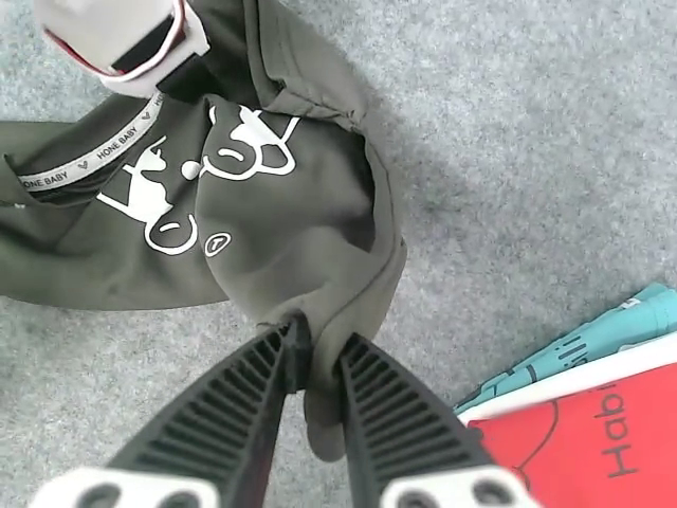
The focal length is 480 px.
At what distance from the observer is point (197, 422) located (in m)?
0.089

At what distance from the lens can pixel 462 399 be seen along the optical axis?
1.002ft

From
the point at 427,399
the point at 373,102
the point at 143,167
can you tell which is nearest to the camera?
the point at 427,399

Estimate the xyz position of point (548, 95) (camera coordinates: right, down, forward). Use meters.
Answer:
(0.130, -0.103, 0.312)

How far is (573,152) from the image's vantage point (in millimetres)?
315

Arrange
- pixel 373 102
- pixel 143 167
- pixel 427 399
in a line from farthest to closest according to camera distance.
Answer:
pixel 373 102, pixel 143 167, pixel 427 399

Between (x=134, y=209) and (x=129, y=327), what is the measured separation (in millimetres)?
74

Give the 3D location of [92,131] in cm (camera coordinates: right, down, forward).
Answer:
(-13.6, -6.5, 25.4)

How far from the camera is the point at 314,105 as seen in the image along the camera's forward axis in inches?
9.61

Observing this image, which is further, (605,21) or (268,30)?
(605,21)

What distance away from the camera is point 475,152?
0.305 meters

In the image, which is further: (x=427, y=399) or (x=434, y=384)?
(x=434, y=384)

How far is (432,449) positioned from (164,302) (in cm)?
21.6

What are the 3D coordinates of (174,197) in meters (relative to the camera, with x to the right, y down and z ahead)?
(-0.092, -0.030, 0.250)

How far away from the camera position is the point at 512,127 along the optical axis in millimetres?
308

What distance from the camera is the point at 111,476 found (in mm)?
72

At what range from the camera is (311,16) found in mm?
291

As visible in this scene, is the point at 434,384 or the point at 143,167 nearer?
the point at 143,167

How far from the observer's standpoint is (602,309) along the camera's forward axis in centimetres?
31.8

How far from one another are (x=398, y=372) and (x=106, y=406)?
23.5 cm

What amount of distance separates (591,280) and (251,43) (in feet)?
0.839

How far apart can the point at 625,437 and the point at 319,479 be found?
178 millimetres

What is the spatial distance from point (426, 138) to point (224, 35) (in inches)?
5.19
